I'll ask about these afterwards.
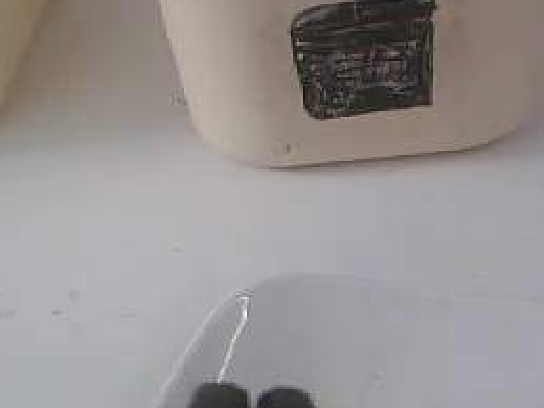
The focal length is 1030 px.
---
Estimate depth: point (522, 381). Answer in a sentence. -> It's roughly 35.2 cm from the lens.
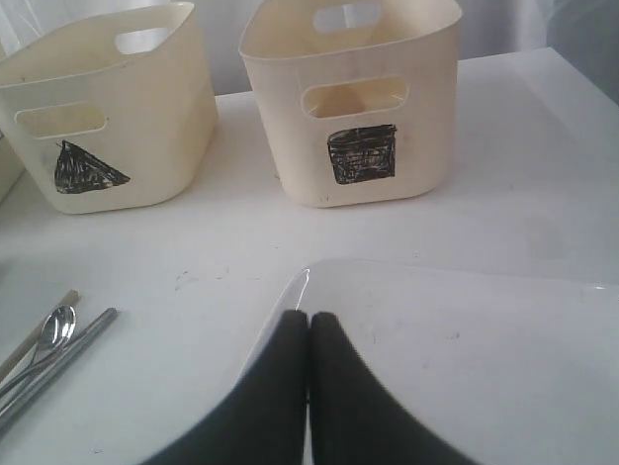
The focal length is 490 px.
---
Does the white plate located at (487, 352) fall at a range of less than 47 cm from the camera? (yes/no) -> Yes
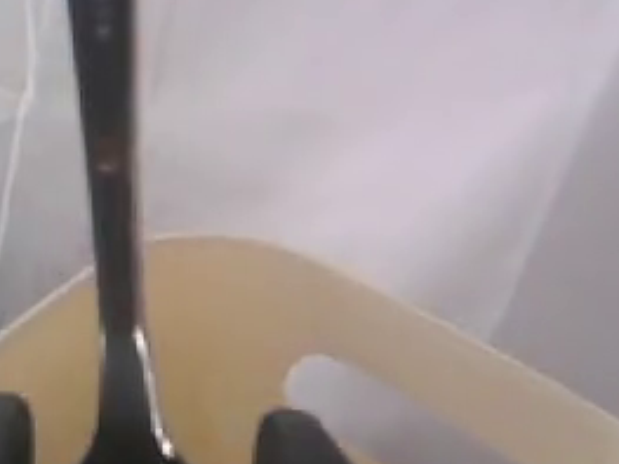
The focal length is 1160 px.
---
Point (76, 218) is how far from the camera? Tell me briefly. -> Estimated at 50.2 cm.
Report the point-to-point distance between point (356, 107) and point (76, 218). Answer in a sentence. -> They're about 14.5 cm apart.
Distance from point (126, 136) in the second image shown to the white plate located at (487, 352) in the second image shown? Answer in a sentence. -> That's roughly 36.1 cm.
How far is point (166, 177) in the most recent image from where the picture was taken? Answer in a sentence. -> The camera is 47.5 cm from point (166, 177) in the most recent image.
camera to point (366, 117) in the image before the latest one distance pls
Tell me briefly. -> Looks like 38.7 cm.
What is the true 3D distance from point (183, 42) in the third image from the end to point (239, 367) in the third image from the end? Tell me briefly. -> Roughly 14.3 cm.
